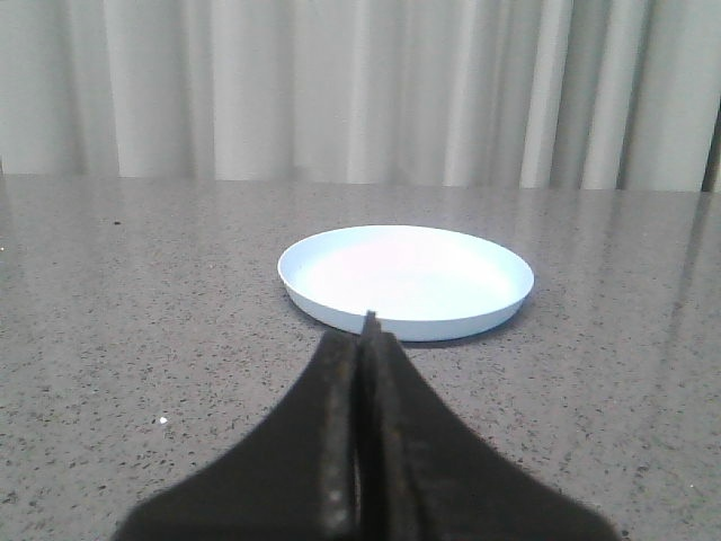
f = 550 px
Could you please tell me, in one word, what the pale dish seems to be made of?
Plastic
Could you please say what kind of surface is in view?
A speckled grey-brown countertop
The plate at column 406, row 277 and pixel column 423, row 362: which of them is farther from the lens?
plate at column 406, row 277
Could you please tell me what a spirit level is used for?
Checking that a surface is level
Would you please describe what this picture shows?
A shallow, pale blue-white oval dish sits empty on a speckled grey-brown surface, with a dark gripper in the foreground and a pale, vertically folded backdrop behind.
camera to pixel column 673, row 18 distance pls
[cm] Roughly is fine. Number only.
70
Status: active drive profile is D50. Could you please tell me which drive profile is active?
D50
